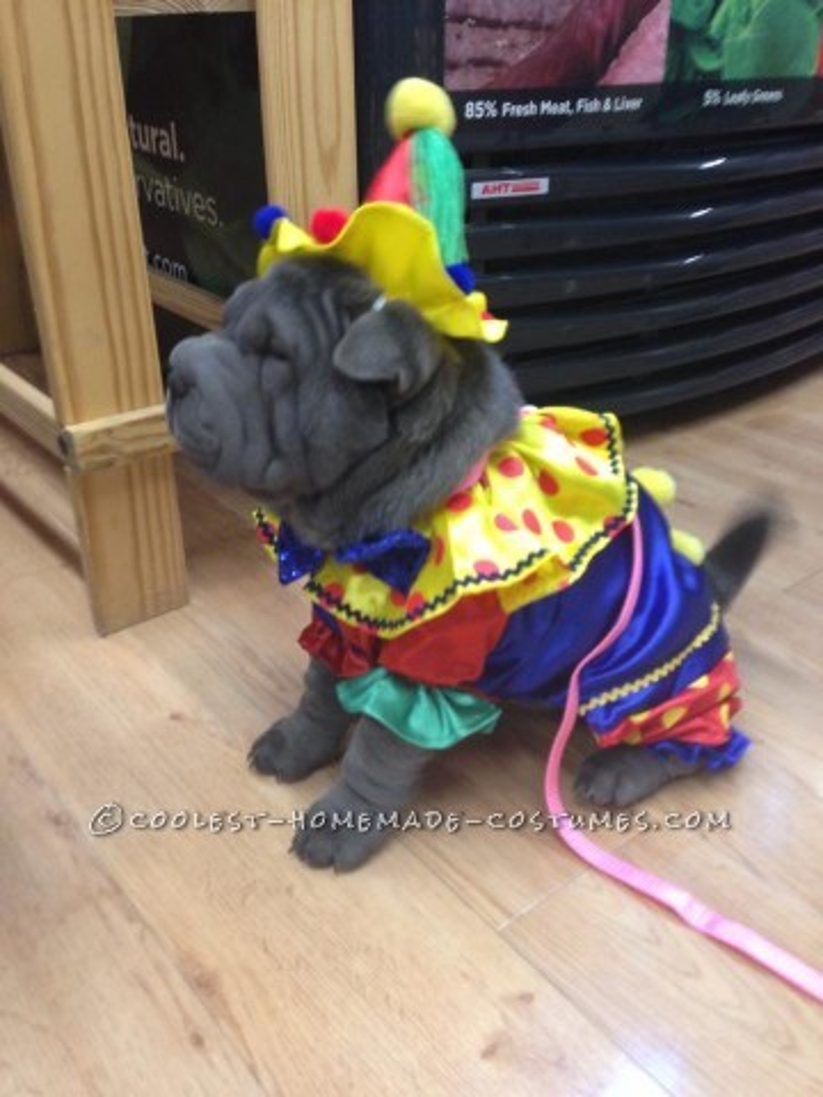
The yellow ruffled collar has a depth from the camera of 80.0 centimetres.
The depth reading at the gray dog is 78.8 centimetres.
